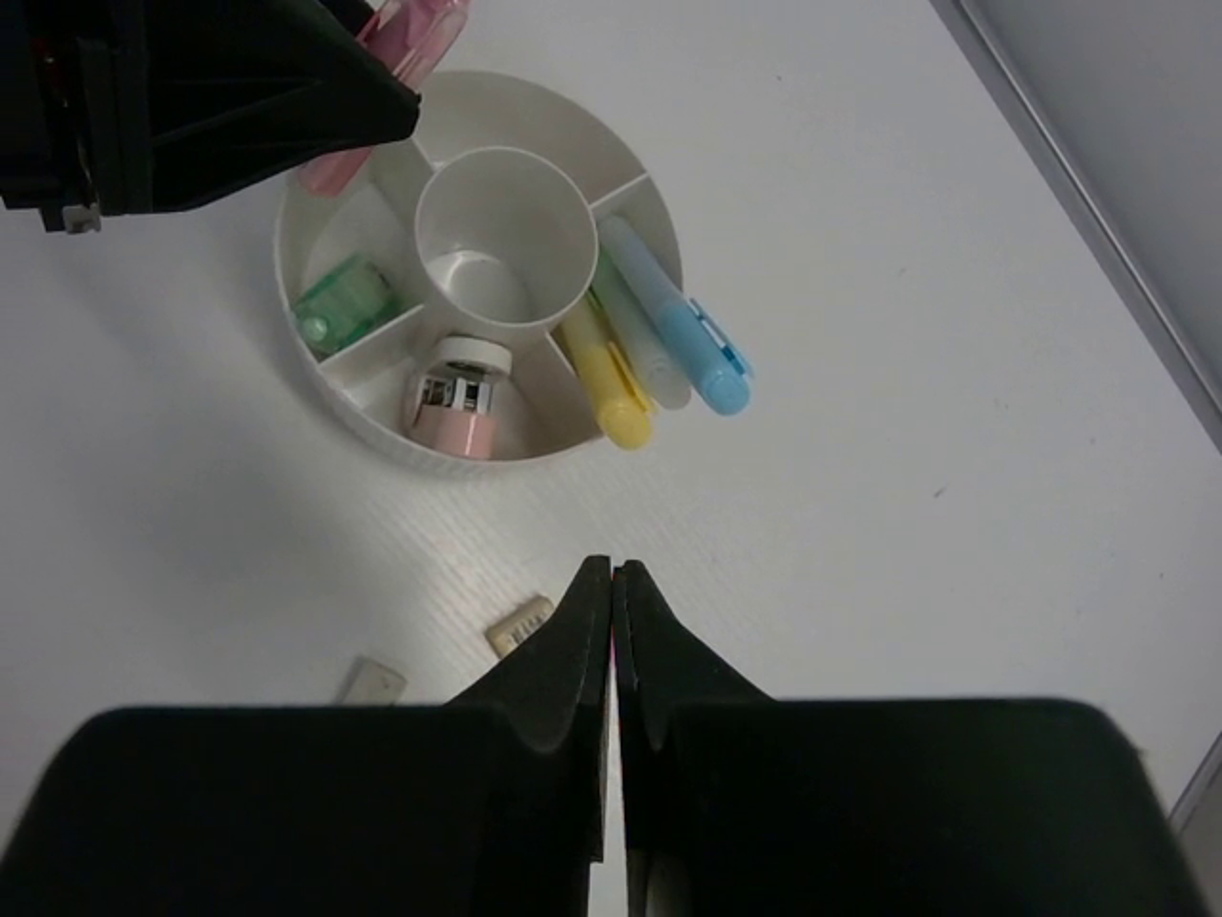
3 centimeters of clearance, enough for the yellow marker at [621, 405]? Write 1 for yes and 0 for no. 1
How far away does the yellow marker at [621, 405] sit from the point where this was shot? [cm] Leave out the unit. 25.2
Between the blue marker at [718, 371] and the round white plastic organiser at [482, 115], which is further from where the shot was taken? round white plastic organiser
